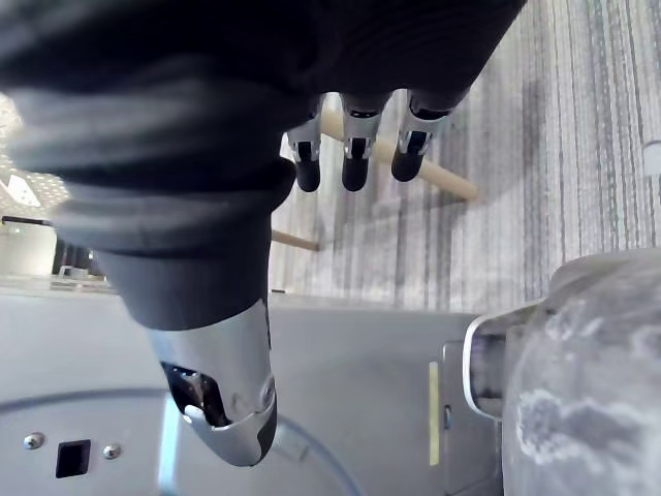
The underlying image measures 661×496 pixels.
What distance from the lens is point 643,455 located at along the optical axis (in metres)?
0.079

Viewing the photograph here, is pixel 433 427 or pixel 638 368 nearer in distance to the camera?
pixel 638 368

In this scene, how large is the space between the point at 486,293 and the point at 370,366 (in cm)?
21.9

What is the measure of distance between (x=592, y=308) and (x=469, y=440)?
294mm

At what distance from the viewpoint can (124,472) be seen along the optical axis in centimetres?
16.6

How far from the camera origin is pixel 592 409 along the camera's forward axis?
0.093 meters

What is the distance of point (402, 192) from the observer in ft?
1.787

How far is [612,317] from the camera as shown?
0.327 feet

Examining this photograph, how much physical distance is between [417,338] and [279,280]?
59.3cm

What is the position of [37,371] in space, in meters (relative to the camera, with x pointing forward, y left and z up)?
(0.148, 0.136, -0.054)

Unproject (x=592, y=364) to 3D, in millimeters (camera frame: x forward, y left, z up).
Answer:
(97, -85, -33)

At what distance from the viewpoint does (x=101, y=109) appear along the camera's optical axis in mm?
37

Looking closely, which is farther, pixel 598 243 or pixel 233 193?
pixel 598 243

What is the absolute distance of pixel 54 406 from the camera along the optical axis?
150 mm

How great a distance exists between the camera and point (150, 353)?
0.176 metres

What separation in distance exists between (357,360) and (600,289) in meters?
0.181

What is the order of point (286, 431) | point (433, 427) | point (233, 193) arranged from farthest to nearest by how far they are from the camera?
1. point (433, 427)
2. point (286, 431)
3. point (233, 193)

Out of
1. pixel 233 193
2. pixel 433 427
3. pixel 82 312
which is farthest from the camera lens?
pixel 433 427

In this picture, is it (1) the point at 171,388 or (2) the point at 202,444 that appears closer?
(1) the point at 171,388

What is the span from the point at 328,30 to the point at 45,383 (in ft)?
0.635

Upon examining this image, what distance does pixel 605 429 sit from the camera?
3.47 inches

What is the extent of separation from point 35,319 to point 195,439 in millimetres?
107

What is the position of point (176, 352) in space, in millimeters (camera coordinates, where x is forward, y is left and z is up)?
(55, 26, -17)
